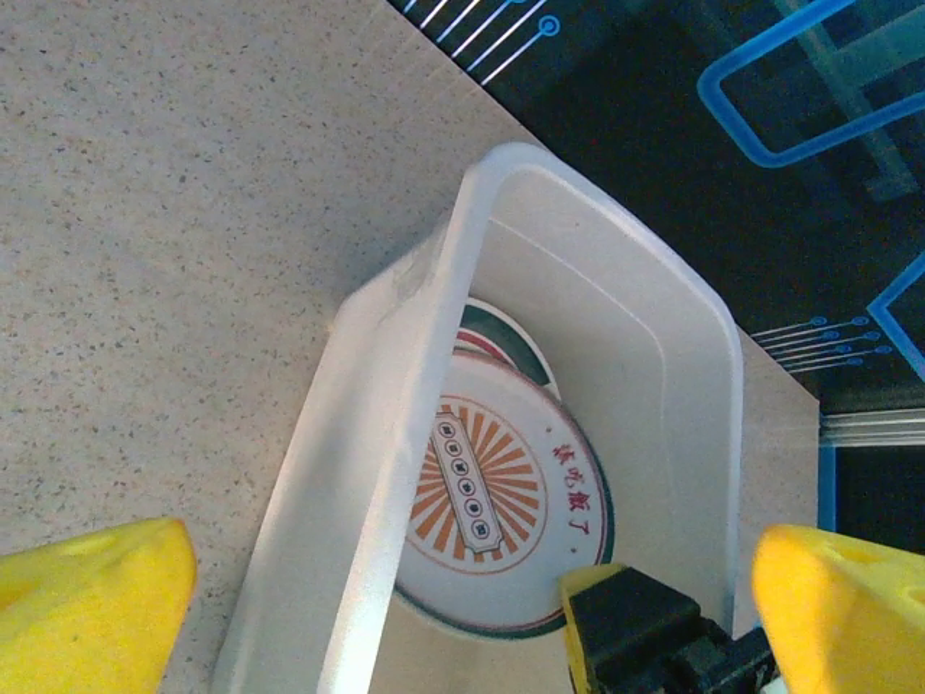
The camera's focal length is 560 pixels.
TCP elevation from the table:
27.6 centimeters
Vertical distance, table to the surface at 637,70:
11.5 centimeters
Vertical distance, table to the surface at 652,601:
18.4 centimeters
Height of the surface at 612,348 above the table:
10.1 centimeters
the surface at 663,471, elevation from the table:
13.5 centimeters
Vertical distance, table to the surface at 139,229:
0.0 centimeters
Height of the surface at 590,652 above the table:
17.7 centimeters
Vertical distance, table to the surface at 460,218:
17.3 centimeters
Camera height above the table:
35.3 centimeters
